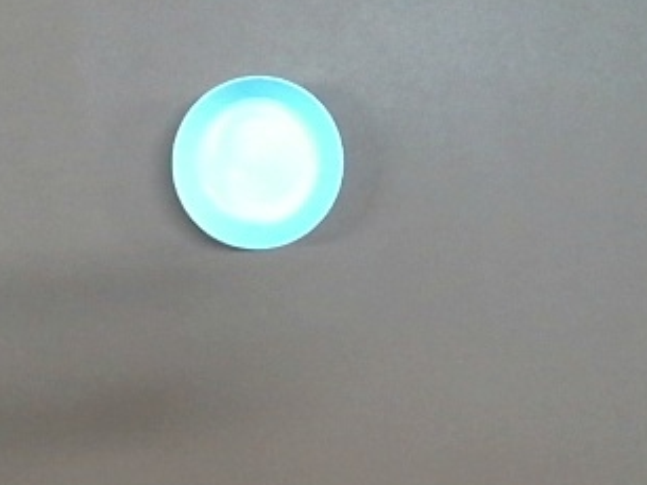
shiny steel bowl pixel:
Shiny steel bowl not found
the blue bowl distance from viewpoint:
0.613 metres
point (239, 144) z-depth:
0.609 metres
